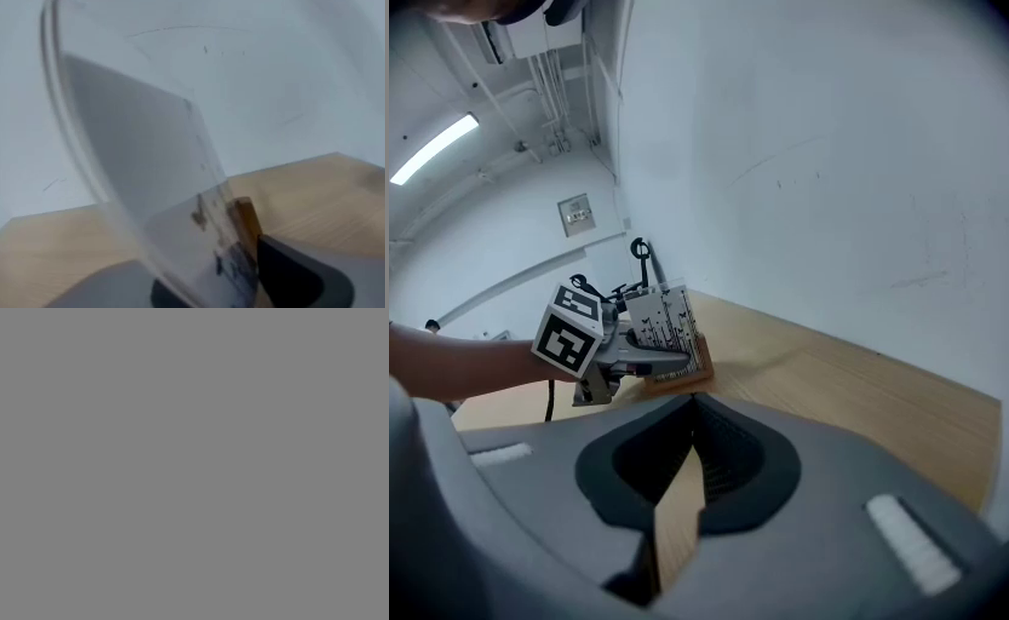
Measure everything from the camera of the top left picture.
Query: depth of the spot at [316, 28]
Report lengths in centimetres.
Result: 23.4 centimetres
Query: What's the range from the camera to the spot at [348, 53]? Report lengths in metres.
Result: 0.237 metres
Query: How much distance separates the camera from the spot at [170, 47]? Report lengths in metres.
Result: 0.268 metres
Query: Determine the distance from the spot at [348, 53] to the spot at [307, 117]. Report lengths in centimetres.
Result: 25.6 centimetres
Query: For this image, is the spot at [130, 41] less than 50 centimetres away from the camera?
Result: Yes
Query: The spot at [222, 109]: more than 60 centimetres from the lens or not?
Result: No
